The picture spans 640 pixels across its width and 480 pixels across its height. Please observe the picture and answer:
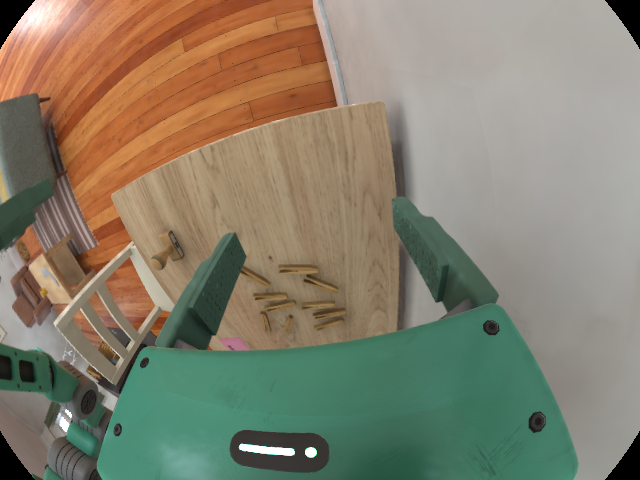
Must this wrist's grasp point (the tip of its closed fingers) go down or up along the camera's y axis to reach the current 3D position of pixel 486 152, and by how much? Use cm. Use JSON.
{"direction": "up", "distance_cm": 6.0}

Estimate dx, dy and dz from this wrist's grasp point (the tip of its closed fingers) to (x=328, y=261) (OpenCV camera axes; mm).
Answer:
(19, 46, 262)

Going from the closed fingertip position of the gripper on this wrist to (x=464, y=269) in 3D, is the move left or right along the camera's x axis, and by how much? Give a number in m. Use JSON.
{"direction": "right", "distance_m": 0.056}

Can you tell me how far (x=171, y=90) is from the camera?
0.796 metres

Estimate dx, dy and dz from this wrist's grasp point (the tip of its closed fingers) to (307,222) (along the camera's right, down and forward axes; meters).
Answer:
(-0.017, -0.022, 0.221)

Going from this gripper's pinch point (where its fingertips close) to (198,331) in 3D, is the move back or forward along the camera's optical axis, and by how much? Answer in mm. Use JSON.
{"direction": "back", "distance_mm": 57}

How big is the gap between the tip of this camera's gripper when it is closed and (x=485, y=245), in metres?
0.149

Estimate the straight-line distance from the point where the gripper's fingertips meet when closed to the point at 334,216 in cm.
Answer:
21.9

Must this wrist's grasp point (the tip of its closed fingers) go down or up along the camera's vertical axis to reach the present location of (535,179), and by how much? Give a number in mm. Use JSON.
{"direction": "up", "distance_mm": 30}

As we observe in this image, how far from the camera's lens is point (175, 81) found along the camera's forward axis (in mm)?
774

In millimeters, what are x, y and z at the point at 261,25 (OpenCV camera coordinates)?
(-269, -988, 672)

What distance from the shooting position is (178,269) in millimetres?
419

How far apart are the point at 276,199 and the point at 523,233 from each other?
32.0 centimetres

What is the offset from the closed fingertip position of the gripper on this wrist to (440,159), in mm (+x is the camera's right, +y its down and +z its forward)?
(136, -81, 65)

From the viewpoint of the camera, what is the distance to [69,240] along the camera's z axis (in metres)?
1.144

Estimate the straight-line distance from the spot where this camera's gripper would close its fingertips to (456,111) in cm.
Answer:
16.4

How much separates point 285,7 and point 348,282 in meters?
1.187

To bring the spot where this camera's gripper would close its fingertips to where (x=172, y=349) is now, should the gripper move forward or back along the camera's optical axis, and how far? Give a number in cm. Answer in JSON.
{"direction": "back", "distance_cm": 9.4}

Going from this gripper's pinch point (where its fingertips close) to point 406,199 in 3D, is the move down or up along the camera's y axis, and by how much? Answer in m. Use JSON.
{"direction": "up", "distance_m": 0.018}

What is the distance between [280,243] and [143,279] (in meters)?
0.930
